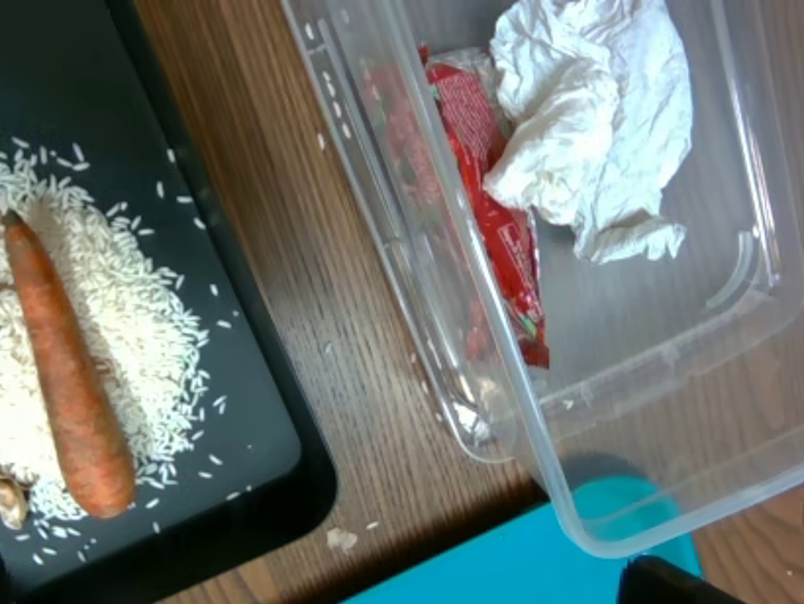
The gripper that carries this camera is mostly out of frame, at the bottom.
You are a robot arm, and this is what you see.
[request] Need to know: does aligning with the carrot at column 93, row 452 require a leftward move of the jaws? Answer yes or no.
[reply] yes
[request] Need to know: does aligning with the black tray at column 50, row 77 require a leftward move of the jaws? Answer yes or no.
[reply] yes
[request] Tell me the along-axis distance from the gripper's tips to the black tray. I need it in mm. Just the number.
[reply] 196
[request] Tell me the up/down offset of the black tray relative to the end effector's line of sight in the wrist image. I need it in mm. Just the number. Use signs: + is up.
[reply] 61
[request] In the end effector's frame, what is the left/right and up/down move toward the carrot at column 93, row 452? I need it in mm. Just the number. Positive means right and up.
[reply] (-89, -74)
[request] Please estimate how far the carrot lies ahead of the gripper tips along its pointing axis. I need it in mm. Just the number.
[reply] 141
